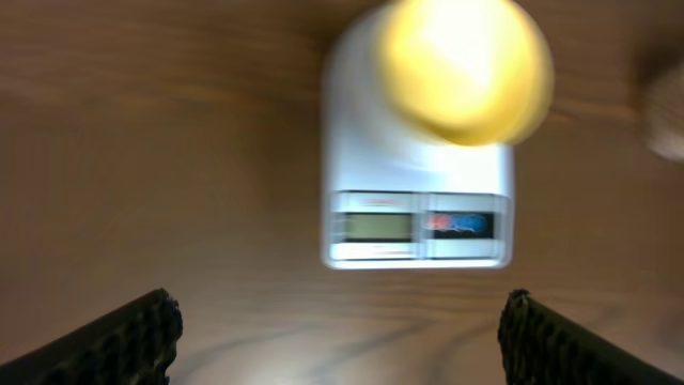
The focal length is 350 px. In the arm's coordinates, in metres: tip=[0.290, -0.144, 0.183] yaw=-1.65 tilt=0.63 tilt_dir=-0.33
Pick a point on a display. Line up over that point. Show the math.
Display: at (369, 226)
Spot straight below the gripper: (300, 268)
Gap right in the image ≈ 0.050 m
Gap up in the image ≈ 0.035 m
Image right, in the arm's axes = (cos(yaw), sin(yaw)) = (cos(-1.65), sin(-1.65)) = (-0.079, -0.997)
Image up, in the arm's axes = (-sin(yaw), cos(yaw)) = (0.997, -0.079)
Move = gap right × image right + gap up × image up = 0.050 × (-0.079, -0.997) + 0.035 × (0.997, -0.079) = (0.031, -0.053) m
New position = tip + move = (0.290, -0.144) + (0.031, -0.053) = (0.321, -0.197) m
Length of the move = √(0.031² + (-0.053)²) = 0.061 m
Already lined up (within 0.02 m)? 0.061 ≥ 0.02, so no
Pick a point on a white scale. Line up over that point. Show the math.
White scale: at (419, 191)
Spot straight below the gripper: (300, 268)
Gap right in the image ≈ 0.091 m
Gap up in the image ≈ 0.062 m
Image right, in the arm's axes = (cos(yaw), sin(yaw)) = (cos(-1.65), sin(-1.65)) = (-0.079, -0.997)
Image up, in the arm's axes = (-sin(yaw), cos(yaw)) = (0.997, -0.079)
Move = gap right × image right + gap up × image up = 0.091 × (-0.079, -0.997) + 0.062 × (0.997, -0.079) = (0.055, -0.096) m
New position = tip + move = (0.290, -0.144) + (0.055, -0.096) = (0.345, -0.240) m
Length of the move = √(0.055² + (-0.096)²) = 0.111 m
Already lined up (within 0.02 m)? 0.111 ≥ 0.02, so no
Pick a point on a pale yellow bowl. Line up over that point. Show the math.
Pale yellow bowl: at (464, 58)
Spot straight below the gripper: (300, 268)
Gap right in the image ≈ 0.116 m
Gap up in the image ≈ 0.164 m
Image right, in the arm's axes = (cos(yaw), sin(yaw)) = (cos(-1.65), sin(-1.65)) = (-0.079, -0.997)
Image up, in the arm's axes = (-sin(yaw), cos(yaw)) = (0.997, -0.079)
Move = gap right × image right + gap up × image up = 0.116 × (-0.079, -0.997) + 0.164 × (0.997, -0.079) = (0.154, -0.129) m
New position = tip + move = (0.290, -0.144) + (0.154, -0.129) = (0.444, -0.273) m
Length of the move = √(0.154² + (-0.129)²) = 0.201 m
Already lined up (within 0.02 m)? 0.201 ≥ 0.02, so no
